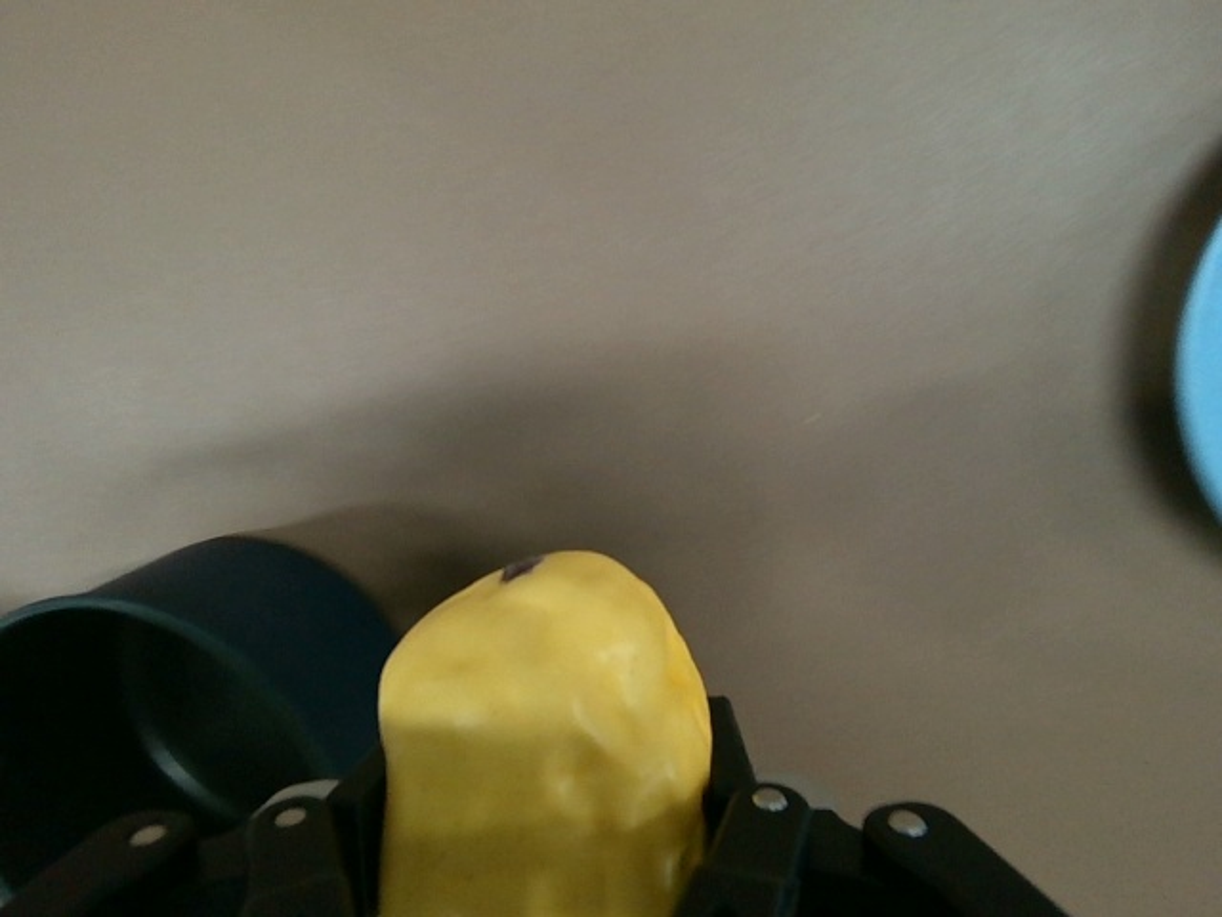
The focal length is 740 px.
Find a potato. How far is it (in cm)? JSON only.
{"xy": [539, 736], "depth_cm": 11.6}
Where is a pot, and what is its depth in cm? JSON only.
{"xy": [144, 719], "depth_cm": 35.5}
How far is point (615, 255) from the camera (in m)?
0.272
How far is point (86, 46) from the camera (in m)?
0.286
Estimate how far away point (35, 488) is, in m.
0.338
